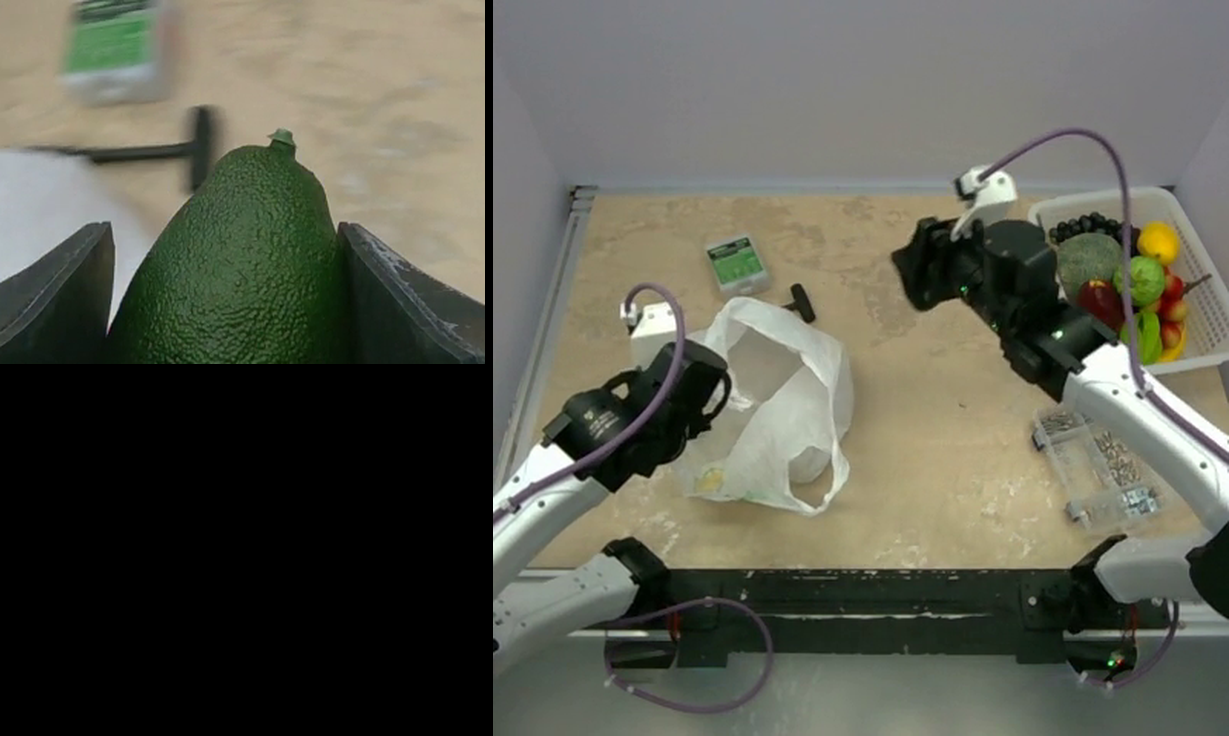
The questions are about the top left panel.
distance camera to the avocado at [232, 311] - 113 mm
farthest of the point at [248, 230] and the point at [422, 344] - the point at [248, 230]
lens-to-point at [376, 265] distance - 113 mm
